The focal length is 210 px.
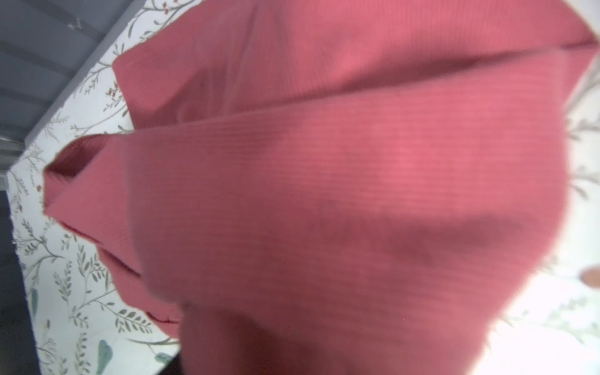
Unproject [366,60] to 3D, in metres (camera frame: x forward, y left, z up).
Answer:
(0.067, -0.021, 0.038)

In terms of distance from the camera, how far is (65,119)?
0.639 ft

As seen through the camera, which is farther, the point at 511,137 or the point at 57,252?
the point at 57,252

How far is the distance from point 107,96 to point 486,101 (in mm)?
241

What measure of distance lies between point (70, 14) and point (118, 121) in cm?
11.2

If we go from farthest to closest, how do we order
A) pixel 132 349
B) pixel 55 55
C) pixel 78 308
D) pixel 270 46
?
pixel 55 55 → pixel 78 308 → pixel 132 349 → pixel 270 46

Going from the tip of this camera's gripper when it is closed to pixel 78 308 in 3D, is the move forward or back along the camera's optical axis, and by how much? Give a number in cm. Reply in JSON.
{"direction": "forward", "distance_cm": 9.2}

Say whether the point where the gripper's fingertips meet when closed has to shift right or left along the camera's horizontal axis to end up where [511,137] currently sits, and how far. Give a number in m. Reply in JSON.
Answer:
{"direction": "right", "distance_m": 0.051}

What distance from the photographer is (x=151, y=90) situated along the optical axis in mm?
136

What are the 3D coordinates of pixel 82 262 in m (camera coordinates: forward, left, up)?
(0.184, 0.191, -0.061)

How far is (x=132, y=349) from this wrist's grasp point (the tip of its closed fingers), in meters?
0.157

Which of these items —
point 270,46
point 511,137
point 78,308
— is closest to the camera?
point 511,137

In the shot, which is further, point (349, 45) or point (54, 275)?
point (54, 275)

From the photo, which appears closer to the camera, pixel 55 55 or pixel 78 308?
pixel 78 308

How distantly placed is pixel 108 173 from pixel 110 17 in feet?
0.688

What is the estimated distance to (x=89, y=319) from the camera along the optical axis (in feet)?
0.591

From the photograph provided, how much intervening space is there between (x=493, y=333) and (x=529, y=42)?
0.322ft

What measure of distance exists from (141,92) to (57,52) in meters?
0.160

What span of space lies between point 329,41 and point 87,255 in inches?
9.64

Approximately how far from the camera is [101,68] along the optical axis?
0.574ft

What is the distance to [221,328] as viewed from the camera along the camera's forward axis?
0.056m

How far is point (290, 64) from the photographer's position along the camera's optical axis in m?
0.067

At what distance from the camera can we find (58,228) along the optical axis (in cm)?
19.8

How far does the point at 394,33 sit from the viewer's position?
67 millimetres

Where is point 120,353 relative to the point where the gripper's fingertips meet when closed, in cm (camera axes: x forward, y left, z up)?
(7.1, 14.1, -7.1)

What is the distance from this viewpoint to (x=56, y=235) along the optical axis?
0.200 metres

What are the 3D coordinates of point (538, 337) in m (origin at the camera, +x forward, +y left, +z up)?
(0.078, -0.089, -0.052)
